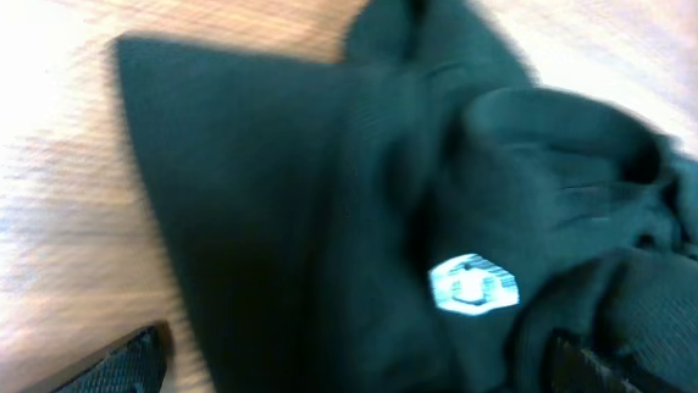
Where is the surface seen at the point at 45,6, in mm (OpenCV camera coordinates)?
(-68, -42, 90)

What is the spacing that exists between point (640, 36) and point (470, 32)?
212 mm

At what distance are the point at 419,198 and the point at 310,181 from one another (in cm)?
3.1

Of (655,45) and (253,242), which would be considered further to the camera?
(655,45)

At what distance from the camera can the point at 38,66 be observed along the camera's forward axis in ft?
0.29

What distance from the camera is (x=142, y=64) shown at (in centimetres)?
10.0

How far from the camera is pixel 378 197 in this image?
0.366ft

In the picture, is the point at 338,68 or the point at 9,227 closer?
the point at 9,227

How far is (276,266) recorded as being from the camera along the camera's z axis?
112 mm

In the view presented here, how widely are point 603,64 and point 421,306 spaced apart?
0.724 feet

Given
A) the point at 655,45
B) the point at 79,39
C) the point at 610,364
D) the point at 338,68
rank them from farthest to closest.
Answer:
the point at 655,45 > the point at 338,68 > the point at 79,39 > the point at 610,364

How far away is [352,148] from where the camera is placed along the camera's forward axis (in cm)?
11.3

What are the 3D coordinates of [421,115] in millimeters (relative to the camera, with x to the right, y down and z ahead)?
(22, -24, 119)

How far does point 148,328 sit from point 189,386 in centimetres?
2.8

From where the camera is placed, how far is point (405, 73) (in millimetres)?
123

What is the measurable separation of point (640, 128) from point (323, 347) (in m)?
0.15

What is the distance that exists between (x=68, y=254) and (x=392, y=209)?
0.264ft

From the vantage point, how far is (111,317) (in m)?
0.10

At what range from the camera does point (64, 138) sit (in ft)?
0.30

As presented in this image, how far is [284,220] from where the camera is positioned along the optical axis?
0.11 metres

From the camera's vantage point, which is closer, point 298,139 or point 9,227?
point 9,227

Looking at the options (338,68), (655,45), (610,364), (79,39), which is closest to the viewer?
(610,364)

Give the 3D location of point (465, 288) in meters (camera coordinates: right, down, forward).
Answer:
(0.032, 0.025, 0.106)
